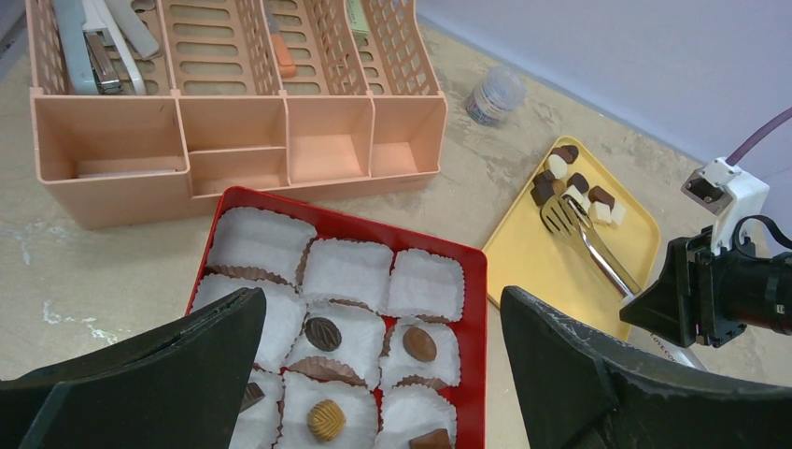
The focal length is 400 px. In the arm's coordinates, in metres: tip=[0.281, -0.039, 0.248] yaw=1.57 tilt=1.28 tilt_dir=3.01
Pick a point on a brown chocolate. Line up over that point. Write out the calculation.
Brown chocolate: at (322, 334)
Spot straight below the gripper: (286, 358)
Error right in the picture ≈ 0.028 m
Error up in the picture ≈ 0.021 m
Picture right, in the arm's axes = (cos(yaw), sin(yaw)) = (cos(1.57), sin(1.57)) = (0.001, 1.000)
Picture up, in the arm's axes = (-sin(yaw), cos(yaw)) = (-1.000, 0.001)
Move = error right × picture right + error up × picture up = 0.028 × (0.001, 1.000) + 0.021 × (-1.000, 0.001) = (-0.021, 0.028) m
New position = tip + move = (0.281, -0.039) + (-0.021, 0.028) = (0.260, -0.011) m
Length of the move = √((-0.021)² + 0.028²) = 0.035 m
Lined up already (within 0.02 m)? 0.035 ≥ 0.02, so no
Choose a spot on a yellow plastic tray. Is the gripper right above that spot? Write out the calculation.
Yellow plastic tray: at (534, 262)
Spot straight below the gripper: (286, 358)
Error right in the picture ≈ 0.286 m
Error up in the picture ≈ 0.126 m
Picture right, in the arm's axes = (cos(yaw), sin(yaw)) = (cos(1.57), sin(1.57)) = (0.001, 1.000)
Picture up, in the arm's axes = (-sin(yaw), cos(yaw)) = (-1.000, 0.001)
Move = error right × picture right + error up × picture up = 0.286 × (0.001, 1.000) + 0.126 × (-1.000, 0.001) = (-0.126, 0.286) m
New position = tip + move = (0.281, -0.039) + (-0.126, 0.286) = (0.155, 0.247) m
Length of the move = √((-0.126)² + 0.286²) = 0.313 m
Lined up (within 0.02 m)? 0.313 ≥ 0.02, so no
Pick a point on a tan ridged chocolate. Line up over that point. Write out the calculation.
Tan ridged chocolate: at (325, 415)
Spot straight below the gripper: (286, 358)
Error right in the picture ≈ 0.035 m
Error up in the picture ≈ -0.044 m
Picture right, in the arm's axes = (cos(yaw), sin(yaw)) = (cos(1.57), sin(1.57)) = (0.001, 1.000)
Picture up, in the arm's axes = (-sin(yaw), cos(yaw)) = (-1.000, 0.001)
Move = error right × picture right + error up × picture up = 0.035 × (0.001, 1.000) + (-0.044) × (-1.000, 0.001) = (0.044, 0.035) m
New position = tip + move = (0.281, -0.039) + (0.044, 0.035) = (0.325, -0.004) m
Length of the move = √(0.044² + 0.035²) = 0.056 m
Lined up already (within 0.02 m)? 0.056 ≥ 0.02, so no
